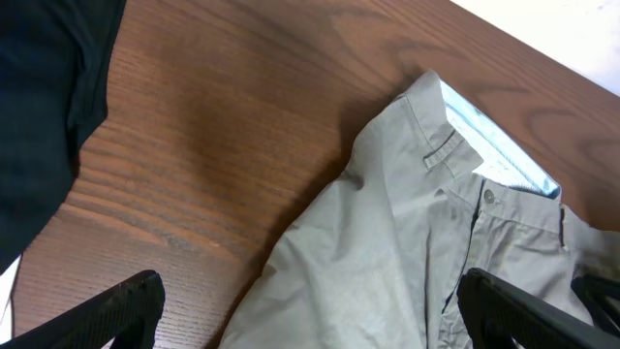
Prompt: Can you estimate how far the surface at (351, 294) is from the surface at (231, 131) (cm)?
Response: 17.4cm

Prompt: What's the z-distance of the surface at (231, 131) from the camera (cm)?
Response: 27.5cm

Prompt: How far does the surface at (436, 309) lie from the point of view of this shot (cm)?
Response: 29.4cm

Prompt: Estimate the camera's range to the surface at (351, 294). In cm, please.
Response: 26.7cm

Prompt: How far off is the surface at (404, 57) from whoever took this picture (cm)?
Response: 34.8cm

